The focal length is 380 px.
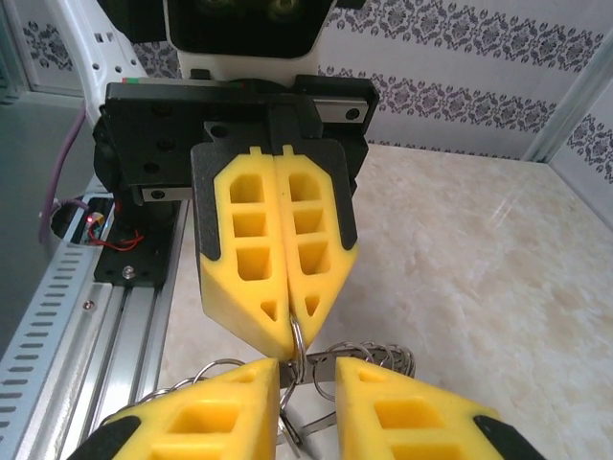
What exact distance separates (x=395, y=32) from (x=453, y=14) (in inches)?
3.95

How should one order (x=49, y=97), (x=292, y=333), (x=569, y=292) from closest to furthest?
(x=292, y=333) < (x=569, y=292) < (x=49, y=97)

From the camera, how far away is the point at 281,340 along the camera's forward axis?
0.359 ft

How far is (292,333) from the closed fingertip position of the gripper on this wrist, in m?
0.02

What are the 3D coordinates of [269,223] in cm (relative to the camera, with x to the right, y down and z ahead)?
(-1.1, -0.3, 11.7)

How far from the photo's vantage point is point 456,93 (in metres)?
0.73

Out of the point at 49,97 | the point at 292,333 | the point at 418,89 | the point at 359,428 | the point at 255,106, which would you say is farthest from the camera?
the point at 418,89

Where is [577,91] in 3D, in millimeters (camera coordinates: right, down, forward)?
(540, -285, 745)

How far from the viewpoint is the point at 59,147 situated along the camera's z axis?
1.747ft

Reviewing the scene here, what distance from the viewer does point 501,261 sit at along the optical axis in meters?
0.54

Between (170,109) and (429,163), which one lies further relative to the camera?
(429,163)

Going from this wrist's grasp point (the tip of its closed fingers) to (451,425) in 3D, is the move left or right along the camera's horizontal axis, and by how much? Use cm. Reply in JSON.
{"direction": "right", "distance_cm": 2.3}

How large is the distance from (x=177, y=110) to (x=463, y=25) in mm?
685

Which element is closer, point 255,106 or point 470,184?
point 255,106

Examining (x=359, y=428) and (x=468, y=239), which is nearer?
(x=359, y=428)

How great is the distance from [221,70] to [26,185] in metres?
0.46

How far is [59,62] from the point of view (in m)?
0.61

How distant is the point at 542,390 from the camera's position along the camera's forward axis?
39.6 centimetres

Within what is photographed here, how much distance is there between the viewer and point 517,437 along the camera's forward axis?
0.191 feet

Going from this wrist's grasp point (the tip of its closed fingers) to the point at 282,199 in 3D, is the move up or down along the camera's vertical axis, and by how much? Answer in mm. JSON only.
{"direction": "up", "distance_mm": 46}

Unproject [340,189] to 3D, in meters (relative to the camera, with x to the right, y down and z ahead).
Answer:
(0.011, -0.015, 0.127)

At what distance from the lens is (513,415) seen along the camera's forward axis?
0.37m

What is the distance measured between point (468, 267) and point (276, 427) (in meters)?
0.48

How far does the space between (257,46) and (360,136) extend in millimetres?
61

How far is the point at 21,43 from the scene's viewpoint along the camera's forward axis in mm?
583

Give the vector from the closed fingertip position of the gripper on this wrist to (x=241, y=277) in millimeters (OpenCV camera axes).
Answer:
(-21, -21, 27)

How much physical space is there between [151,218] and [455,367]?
367 millimetres
